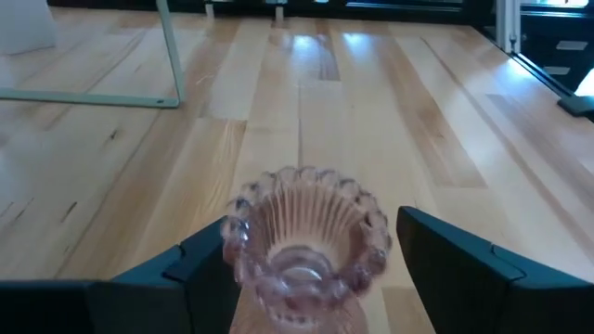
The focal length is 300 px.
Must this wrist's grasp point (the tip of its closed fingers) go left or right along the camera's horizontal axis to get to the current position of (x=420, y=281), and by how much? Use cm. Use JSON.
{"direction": "right", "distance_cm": 2.7}

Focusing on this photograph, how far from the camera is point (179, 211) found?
0.194 metres

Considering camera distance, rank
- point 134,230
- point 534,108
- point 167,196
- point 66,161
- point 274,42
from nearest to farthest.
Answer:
1. point 134,230
2. point 167,196
3. point 66,161
4. point 534,108
5. point 274,42

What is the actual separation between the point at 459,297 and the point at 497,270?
0.015m

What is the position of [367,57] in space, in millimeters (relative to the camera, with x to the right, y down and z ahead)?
(90, -150, 398)

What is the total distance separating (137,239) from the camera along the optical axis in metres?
0.177

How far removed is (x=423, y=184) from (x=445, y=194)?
0.016 m

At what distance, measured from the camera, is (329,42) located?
1.417 feet

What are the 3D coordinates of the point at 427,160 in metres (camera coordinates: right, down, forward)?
(0.103, -0.008, 0.242)

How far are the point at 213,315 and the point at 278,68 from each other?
1.075ft

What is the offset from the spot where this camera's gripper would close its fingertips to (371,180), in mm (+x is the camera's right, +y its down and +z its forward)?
(43, -11, 113)

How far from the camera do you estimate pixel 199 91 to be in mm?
312

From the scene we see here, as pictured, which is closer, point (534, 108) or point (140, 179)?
point (140, 179)

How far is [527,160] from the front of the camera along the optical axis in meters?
0.246

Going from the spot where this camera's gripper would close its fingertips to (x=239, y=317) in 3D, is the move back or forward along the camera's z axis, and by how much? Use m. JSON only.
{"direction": "forward", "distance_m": 0.037}

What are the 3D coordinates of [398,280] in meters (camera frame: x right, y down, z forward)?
(0.055, 0.061, 0.164)

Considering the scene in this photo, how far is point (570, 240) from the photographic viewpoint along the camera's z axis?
7.39 inches

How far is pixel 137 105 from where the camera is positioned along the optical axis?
0.937ft

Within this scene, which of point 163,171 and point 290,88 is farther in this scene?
point 290,88

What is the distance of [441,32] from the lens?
0.488 m

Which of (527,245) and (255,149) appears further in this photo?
(255,149)

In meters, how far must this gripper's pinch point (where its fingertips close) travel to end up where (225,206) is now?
0.107

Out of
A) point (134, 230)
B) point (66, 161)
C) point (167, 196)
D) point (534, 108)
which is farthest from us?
point (534, 108)

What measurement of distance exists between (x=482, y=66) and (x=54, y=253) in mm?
476

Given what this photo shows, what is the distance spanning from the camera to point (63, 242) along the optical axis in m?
0.174

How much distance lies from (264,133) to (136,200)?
0.113 meters

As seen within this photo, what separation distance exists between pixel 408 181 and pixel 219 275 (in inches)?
7.04
